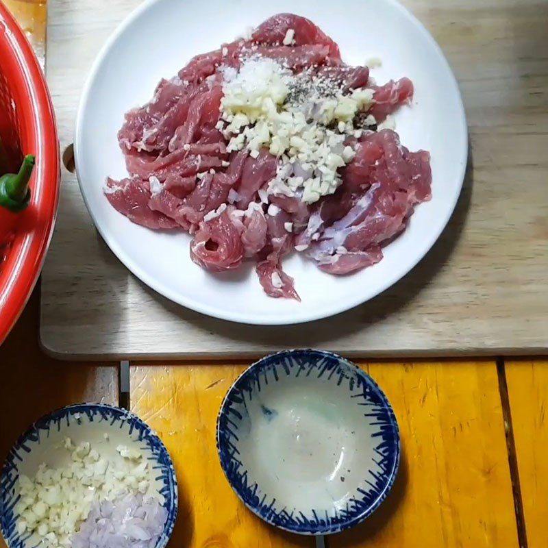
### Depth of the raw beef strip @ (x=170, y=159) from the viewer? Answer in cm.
58.6

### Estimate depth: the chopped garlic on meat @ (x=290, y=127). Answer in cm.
57.1

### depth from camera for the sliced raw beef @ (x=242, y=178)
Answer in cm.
58.2

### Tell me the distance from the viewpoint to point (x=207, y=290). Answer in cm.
58.1

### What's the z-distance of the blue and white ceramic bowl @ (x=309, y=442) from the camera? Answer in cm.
58.0

